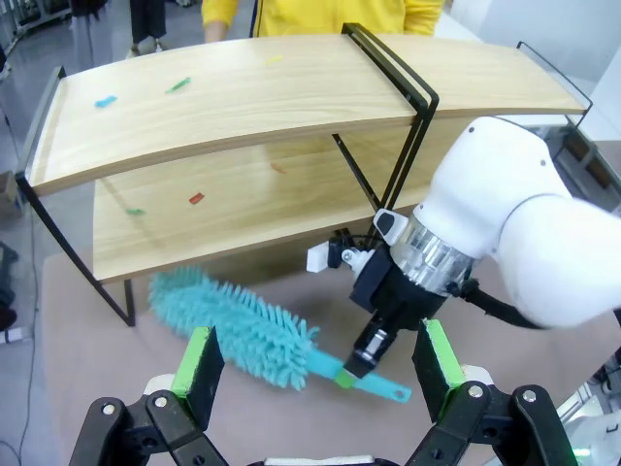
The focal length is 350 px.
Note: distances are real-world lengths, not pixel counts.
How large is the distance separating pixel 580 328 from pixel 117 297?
0.951 metres

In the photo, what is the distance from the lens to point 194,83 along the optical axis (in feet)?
1.128

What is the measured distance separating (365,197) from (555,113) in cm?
35.0

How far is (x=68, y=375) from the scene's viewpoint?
0.458m

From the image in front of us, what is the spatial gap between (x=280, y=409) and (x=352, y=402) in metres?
0.111

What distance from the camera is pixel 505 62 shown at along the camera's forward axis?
0.493 metres

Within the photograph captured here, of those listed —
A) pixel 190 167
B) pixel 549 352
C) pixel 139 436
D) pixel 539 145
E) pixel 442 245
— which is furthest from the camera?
pixel 549 352

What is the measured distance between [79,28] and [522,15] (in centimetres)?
241.6

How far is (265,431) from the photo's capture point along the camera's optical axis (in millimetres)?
466

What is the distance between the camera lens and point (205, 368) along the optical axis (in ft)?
0.381

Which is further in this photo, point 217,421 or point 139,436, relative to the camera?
point 217,421

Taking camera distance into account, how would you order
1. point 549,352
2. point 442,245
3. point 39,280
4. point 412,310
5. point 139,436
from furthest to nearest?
point 39,280, point 549,352, point 412,310, point 442,245, point 139,436

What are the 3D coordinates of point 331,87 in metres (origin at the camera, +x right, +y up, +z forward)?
(0.023, 0.163, 0.359)

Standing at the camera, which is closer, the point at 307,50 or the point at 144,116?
the point at 144,116

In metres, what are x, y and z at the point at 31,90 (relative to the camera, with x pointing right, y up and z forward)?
(-2.148, 1.136, 1.923)

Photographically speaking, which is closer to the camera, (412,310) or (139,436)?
(139,436)

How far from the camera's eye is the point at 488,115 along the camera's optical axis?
399 mm

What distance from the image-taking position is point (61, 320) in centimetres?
50.6

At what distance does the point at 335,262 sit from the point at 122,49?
2.570m

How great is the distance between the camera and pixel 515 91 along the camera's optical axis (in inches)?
17.03

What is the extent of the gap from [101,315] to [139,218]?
8.41 inches

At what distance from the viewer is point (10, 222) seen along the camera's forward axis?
1.454m

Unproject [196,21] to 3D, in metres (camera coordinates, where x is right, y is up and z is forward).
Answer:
(-0.936, 1.780, 2.416)
